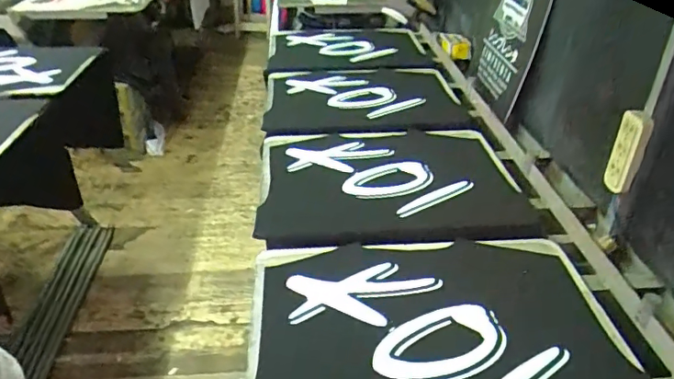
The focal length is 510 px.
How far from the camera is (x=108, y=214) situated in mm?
2298

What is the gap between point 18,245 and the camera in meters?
2.047

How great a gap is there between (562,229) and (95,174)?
2.316 m

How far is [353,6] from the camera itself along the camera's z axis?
2520mm

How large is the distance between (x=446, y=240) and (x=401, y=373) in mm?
302

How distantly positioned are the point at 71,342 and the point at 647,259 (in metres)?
1.707

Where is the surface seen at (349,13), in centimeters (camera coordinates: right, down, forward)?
(6.3, -89.2, 260.5)

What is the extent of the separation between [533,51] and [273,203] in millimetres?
768

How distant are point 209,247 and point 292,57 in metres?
0.836

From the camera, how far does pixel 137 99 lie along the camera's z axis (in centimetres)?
259.7

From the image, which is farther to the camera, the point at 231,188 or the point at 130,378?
the point at 231,188

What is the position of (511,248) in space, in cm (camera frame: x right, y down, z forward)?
(32.4, 11.0, 95.1)

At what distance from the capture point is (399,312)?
2.664 ft

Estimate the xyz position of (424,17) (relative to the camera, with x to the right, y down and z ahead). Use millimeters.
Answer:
(387, -760, 2267)

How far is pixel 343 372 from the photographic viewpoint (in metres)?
0.723

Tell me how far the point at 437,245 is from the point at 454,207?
132 millimetres

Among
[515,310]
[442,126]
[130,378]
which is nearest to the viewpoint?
[515,310]

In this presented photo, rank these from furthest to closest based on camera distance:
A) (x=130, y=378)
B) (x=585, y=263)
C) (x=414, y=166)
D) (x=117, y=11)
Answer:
(x=117, y=11), (x=130, y=378), (x=414, y=166), (x=585, y=263)

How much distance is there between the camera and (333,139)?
4.154 feet

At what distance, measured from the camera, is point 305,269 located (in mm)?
889

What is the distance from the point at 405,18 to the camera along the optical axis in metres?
2.256

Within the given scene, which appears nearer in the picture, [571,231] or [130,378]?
[571,231]

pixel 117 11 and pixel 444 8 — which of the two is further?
pixel 117 11
